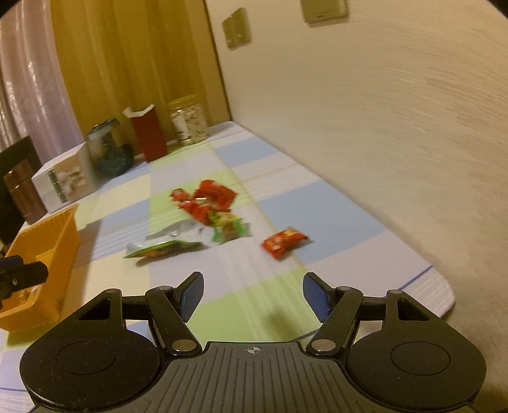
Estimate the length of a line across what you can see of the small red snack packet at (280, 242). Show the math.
Physical size: about 4.2 cm
Opposite edges: (268, 251), (298, 231)
Apparent size = sqrt((298 - 268)^2 + (251 - 231)^2) = 36 px
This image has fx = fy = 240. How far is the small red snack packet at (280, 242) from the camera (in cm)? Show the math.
Depth = focal length * physical size / apparent size = 240 * 4.2 / 36 = 28.0 cm
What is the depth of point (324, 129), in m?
0.32
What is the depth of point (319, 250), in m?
0.26
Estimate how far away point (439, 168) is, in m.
0.17
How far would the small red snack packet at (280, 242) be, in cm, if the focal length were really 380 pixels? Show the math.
Depth = focal length * physical size / apparent size = 380 * 4.2 / 36 = 44.3 cm
